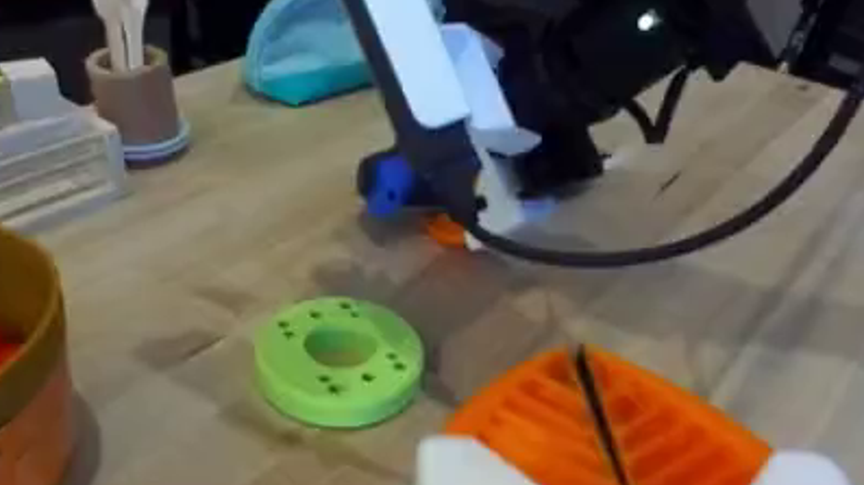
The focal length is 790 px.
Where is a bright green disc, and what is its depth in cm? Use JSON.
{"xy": [338, 349], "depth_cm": 43.1}
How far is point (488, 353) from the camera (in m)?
0.45
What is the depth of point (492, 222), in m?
0.45
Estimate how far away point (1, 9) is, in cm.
261.4
